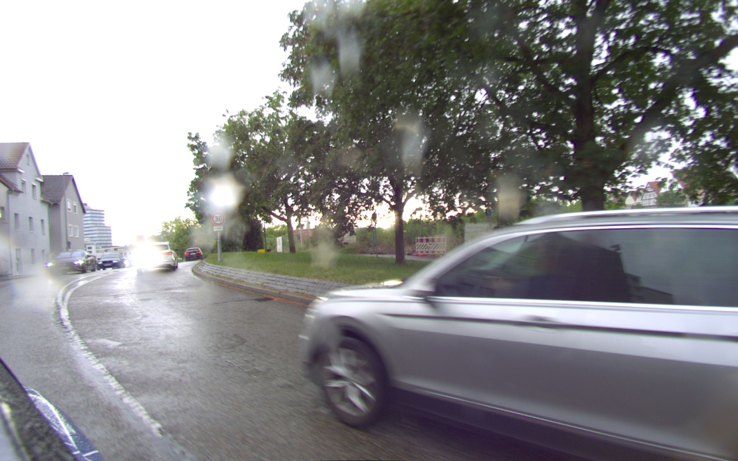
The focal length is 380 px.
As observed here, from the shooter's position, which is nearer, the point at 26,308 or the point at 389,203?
the point at 26,308

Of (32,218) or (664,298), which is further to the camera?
(32,218)

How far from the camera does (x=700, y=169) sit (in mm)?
9480

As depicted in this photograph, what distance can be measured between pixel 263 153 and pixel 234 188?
5.58 m

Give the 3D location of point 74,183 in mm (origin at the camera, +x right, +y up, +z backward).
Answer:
(-33838, 5166, -44923)

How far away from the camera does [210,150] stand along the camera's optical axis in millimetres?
20504

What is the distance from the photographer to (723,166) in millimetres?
9343

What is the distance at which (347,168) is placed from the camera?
1325cm

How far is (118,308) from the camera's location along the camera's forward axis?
885 centimetres

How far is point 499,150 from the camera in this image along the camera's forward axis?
8823mm

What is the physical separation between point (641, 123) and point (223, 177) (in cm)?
1856

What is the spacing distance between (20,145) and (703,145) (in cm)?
4392

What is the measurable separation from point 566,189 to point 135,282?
1569cm

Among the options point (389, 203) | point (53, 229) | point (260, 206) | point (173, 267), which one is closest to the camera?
point (389, 203)

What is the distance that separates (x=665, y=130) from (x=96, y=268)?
107 feet

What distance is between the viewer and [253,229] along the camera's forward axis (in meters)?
34.0

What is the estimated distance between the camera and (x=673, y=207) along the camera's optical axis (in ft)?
6.60

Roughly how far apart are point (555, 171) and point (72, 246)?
2021 inches

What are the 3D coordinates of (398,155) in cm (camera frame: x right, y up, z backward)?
(87, 180, -963)

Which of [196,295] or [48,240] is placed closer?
[196,295]

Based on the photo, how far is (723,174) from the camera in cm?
991

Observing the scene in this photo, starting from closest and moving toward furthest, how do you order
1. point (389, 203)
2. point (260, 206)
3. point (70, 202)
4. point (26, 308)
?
point (26, 308) < point (389, 203) < point (260, 206) < point (70, 202)

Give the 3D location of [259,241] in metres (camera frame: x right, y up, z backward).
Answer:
(-9.39, -1.08, -34.61)
